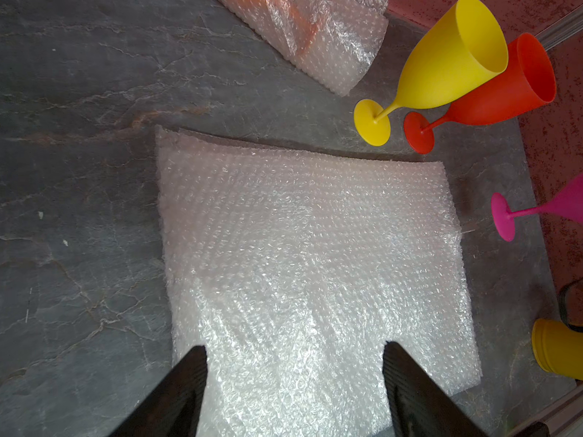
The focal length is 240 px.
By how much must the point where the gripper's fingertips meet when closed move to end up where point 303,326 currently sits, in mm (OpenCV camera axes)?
(11, 57, 165)

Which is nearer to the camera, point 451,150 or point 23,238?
point 23,238

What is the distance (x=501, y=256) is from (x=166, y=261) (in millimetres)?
591

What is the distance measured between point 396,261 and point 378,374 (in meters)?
0.13

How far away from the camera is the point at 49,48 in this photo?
0.775 ft

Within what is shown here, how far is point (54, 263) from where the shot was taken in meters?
0.21

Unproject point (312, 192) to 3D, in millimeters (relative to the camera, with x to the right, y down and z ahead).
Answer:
(25, -29, 291)

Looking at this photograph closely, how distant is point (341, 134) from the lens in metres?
0.36

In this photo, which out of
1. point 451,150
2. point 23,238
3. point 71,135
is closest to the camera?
point 23,238

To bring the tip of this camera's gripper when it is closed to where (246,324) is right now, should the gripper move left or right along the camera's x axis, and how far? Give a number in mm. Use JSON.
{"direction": "left", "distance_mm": 45}

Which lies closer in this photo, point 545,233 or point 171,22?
point 171,22

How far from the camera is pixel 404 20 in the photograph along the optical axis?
0.48 metres

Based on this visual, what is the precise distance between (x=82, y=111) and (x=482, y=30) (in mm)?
427

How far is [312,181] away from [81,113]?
239 mm

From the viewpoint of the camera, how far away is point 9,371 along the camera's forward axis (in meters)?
0.19

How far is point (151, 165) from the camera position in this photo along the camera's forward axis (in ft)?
0.84

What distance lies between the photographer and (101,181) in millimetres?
236

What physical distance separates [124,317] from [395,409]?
0.773 ft

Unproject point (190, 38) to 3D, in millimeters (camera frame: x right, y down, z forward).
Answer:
(-121, -202, 294)

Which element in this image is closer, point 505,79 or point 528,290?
point 505,79

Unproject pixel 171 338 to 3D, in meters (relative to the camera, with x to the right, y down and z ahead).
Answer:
(-0.114, 0.107, 0.236)

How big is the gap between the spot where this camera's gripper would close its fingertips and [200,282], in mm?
162

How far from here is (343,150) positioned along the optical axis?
361 mm

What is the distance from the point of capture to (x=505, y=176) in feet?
1.76

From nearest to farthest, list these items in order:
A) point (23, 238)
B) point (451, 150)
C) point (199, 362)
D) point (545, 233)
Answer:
point (199, 362), point (23, 238), point (451, 150), point (545, 233)

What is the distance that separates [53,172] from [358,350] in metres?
0.35

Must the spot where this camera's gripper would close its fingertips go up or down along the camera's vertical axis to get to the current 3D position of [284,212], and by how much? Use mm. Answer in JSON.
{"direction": "up", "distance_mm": 56}
